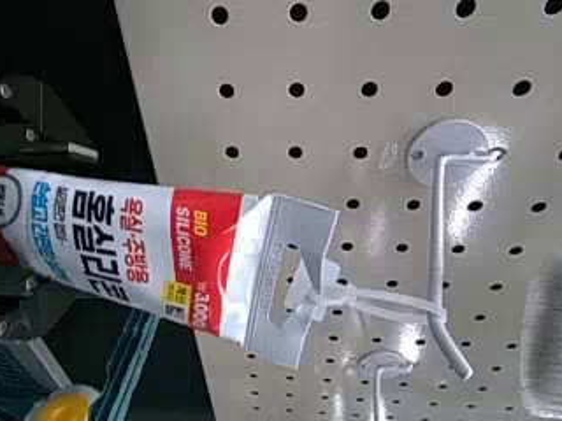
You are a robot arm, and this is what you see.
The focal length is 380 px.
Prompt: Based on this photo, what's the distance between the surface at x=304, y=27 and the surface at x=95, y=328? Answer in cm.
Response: 28.5 centimetres

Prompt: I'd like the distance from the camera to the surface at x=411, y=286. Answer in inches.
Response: 8.8 inches

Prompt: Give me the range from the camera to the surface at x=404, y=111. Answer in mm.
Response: 160 millimetres

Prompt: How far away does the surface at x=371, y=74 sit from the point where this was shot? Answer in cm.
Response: 15.1 centimetres

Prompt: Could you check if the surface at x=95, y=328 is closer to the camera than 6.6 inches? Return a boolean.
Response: false

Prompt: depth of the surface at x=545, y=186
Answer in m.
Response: 0.180 metres

